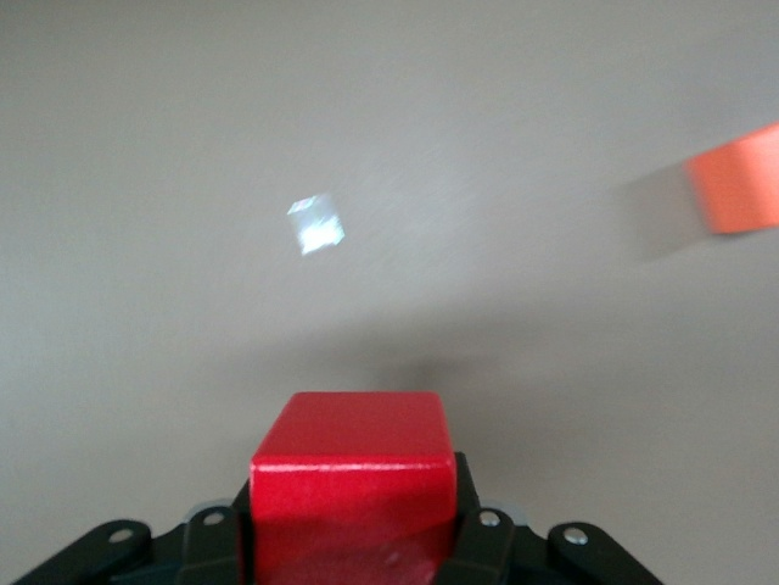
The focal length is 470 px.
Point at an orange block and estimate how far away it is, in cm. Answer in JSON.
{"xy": [734, 176], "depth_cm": 25.1}
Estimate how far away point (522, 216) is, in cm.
28.7
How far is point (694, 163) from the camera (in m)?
0.277
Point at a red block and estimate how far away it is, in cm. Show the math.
Pixel: (353, 474)
Endpoints: (251, 488), (455, 488)
Apparent span = 455 - 251 = 204 px
Real span ≈ 5.1 cm
Distance = focal length * real span / apparent span = 470 * 5.1 / 204 = 11.8 cm
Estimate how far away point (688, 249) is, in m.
0.285
